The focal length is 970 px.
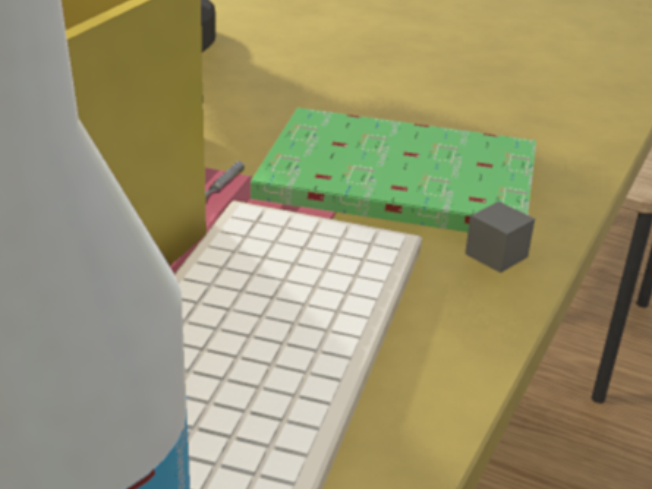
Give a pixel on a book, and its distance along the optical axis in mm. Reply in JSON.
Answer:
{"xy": [393, 170], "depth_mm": 698}

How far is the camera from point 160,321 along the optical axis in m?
0.240

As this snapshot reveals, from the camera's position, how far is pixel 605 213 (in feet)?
2.262

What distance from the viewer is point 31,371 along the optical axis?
0.219m

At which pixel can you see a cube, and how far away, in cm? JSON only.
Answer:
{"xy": [500, 236], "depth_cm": 60.6}

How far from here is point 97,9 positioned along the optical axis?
0.582m

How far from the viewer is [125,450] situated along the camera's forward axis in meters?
0.241

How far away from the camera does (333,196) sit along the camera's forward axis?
666 millimetres

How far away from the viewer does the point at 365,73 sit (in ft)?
2.915

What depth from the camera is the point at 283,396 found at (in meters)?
0.481
